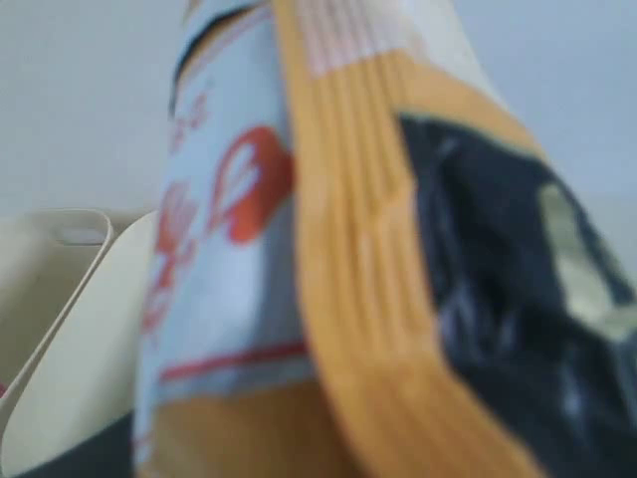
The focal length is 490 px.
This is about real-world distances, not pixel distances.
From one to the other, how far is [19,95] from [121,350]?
22.8 centimetres

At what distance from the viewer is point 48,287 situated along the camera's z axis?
56.1cm

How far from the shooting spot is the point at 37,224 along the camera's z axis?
540 mm

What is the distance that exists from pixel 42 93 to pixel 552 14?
36.6 centimetres

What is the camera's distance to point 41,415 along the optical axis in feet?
1.154

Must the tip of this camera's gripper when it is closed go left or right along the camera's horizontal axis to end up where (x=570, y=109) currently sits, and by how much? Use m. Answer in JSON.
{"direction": "right", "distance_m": 0.156}

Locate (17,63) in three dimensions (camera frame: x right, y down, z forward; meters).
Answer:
(-0.225, -0.116, 0.372)

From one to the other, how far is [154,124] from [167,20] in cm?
10.0

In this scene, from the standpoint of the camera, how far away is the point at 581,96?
11.58 inches

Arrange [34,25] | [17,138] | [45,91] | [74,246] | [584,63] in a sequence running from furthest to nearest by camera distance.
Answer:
1. [74,246]
2. [17,138]
3. [45,91]
4. [34,25]
5. [584,63]

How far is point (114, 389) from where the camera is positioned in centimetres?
42.1

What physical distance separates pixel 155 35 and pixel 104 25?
0.035m

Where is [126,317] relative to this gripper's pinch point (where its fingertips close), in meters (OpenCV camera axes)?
(-0.169, 0.057, 0.322)

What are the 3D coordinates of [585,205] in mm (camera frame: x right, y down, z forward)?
(196, -9, 361)

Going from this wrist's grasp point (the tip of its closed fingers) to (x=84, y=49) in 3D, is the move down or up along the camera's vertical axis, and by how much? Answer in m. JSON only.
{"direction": "up", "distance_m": 0.150}

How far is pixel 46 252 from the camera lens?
553 millimetres

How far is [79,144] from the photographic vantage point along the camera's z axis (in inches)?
17.00

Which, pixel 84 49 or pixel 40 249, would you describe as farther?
pixel 40 249

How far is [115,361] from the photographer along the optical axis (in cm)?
42.5

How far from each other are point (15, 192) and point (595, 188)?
531 mm

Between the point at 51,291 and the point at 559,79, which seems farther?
the point at 51,291

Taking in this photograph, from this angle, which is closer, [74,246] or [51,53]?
[51,53]

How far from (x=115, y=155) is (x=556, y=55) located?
350mm

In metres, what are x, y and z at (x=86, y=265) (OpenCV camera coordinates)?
(-0.260, 0.053, 0.558)

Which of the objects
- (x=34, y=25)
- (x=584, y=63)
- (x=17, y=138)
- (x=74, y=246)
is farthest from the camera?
(x=74, y=246)

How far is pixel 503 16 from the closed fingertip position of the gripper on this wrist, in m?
0.227

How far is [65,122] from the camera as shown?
414mm
